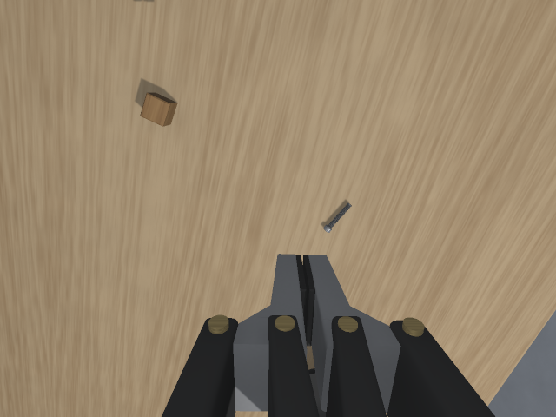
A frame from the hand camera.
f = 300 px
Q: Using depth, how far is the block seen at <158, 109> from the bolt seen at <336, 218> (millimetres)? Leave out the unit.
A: 224
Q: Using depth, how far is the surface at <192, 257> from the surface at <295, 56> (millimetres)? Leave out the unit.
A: 262
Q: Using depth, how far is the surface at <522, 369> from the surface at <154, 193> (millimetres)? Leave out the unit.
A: 857
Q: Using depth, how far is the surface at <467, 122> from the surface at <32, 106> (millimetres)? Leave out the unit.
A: 465
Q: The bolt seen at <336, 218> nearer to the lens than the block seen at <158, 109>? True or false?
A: false
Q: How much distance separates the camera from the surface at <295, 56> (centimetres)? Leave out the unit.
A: 30.3
